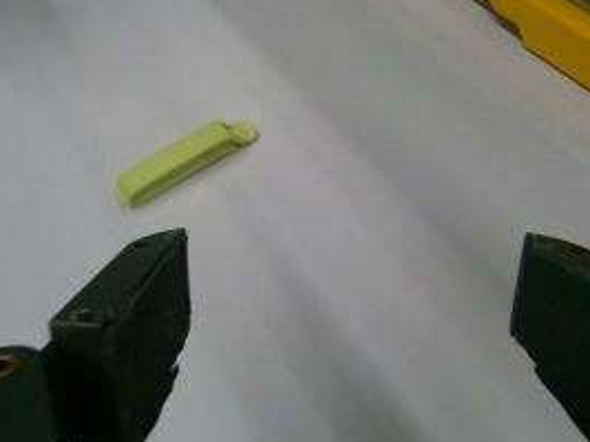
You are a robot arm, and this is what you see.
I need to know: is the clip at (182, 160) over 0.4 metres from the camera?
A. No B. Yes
A.
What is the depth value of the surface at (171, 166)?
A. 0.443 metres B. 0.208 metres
B.
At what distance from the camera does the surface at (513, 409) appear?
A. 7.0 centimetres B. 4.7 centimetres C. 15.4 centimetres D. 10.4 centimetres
C.
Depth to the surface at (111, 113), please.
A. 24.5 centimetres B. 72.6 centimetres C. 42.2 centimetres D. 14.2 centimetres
A.
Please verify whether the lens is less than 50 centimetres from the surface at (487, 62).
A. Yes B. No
A.
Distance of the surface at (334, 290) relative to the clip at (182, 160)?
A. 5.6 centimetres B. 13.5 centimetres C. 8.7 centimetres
C.
